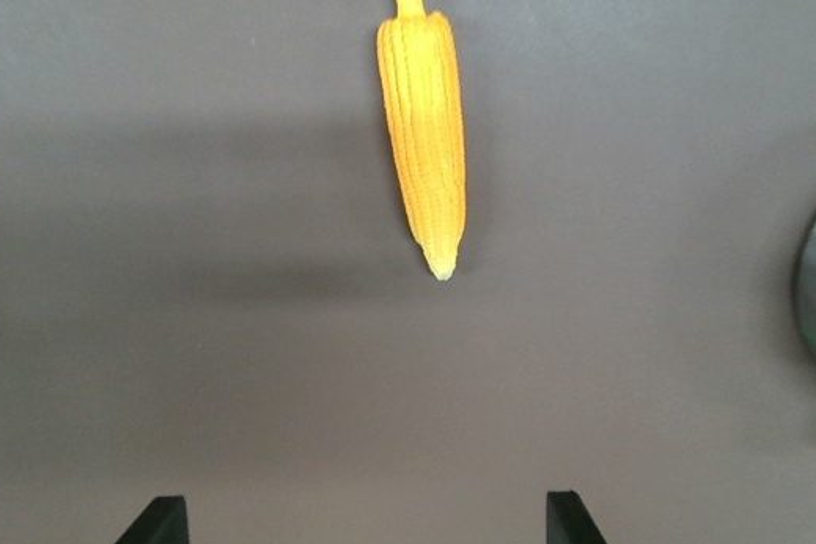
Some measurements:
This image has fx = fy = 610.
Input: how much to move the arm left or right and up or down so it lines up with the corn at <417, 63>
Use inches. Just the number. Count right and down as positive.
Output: +0.7, -6.5
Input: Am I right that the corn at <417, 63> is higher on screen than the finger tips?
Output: yes
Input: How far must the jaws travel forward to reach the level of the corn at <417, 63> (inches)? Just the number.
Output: 8.9
